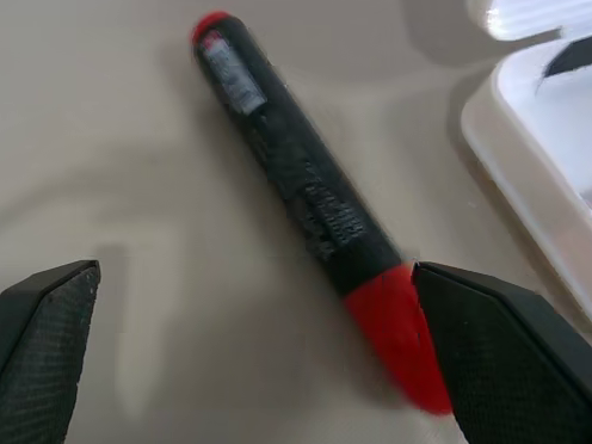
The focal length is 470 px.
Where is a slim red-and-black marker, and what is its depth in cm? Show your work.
Pixel: (365, 270)
Edges: (302, 231), (356, 195)
Size in the image = sqrt((356 - 302)^2 + (231 - 195)^2) = 65 px
Actual size: about 1.6 cm
Depth = focal length * actual size / size in the image = 470 * 1.6 / 65 = 11.6 cm
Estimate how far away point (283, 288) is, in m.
0.120
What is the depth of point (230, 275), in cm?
12.1
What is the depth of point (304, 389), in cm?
10.8
